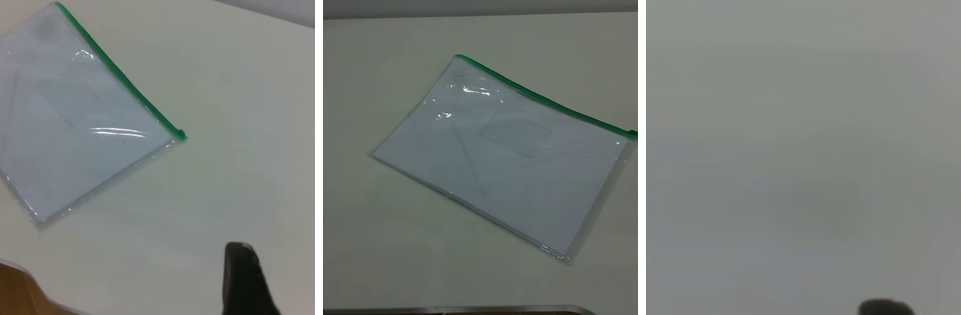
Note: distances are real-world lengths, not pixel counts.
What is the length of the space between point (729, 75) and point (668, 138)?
0.058m

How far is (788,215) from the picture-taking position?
1.625 feet

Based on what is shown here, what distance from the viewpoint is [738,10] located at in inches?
21.81

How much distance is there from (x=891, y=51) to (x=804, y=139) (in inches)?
3.30

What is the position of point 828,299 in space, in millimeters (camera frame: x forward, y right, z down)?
(475, 14, 80)

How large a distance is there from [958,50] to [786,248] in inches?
6.79

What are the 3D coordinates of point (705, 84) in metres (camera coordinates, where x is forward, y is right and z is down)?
(0.531, -0.062, -0.046)

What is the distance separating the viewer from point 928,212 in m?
0.499

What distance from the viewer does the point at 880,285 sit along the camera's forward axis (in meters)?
0.480

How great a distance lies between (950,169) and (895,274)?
75 mm

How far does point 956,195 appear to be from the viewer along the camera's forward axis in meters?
0.504

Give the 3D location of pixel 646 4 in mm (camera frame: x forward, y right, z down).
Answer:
(554, -104, -101)

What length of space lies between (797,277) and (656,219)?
0.090 meters

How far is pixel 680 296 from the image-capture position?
0.473 metres

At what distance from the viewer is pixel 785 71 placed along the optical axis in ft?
1.759

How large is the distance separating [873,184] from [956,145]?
0.057 meters

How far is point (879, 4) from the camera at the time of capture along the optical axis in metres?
0.559

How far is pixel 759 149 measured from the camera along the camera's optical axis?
1.683 feet
